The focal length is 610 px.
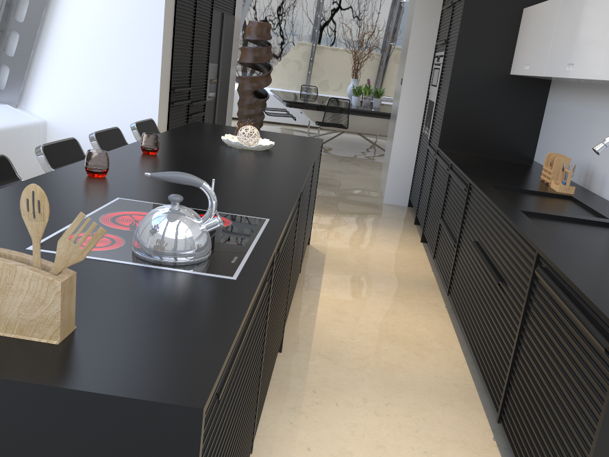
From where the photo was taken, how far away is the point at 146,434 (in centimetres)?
103

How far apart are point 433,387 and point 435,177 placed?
2531mm

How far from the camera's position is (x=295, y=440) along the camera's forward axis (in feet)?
7.79

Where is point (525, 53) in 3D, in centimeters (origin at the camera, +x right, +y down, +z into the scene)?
(168, -133, 458)

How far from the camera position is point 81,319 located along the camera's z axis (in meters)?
1.27

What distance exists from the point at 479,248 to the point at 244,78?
5.80 meters

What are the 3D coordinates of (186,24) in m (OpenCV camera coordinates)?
(-1.07, -1.86, 5.55)

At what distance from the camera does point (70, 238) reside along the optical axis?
173cm

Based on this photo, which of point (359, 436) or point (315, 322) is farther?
point (315, 322)

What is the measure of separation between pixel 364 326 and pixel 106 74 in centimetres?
320

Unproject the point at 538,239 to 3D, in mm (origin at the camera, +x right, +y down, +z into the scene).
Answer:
(938, 44, 2420)

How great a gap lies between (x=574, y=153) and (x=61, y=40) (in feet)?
13.6

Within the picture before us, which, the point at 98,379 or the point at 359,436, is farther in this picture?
the point at 359,436

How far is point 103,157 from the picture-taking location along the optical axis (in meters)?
2.48

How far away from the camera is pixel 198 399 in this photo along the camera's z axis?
1.03 meters

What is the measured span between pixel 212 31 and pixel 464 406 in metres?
4.97

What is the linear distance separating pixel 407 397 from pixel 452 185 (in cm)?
193

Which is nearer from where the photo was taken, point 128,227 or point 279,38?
point 128,227

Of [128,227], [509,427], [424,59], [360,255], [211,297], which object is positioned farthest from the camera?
[424,59]

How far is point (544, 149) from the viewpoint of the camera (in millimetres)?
4870

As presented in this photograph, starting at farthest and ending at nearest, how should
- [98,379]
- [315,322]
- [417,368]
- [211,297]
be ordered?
[315,322], [417,368], [211,297], [98,379]

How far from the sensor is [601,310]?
5.61 ft

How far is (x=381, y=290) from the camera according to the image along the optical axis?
13.4ft
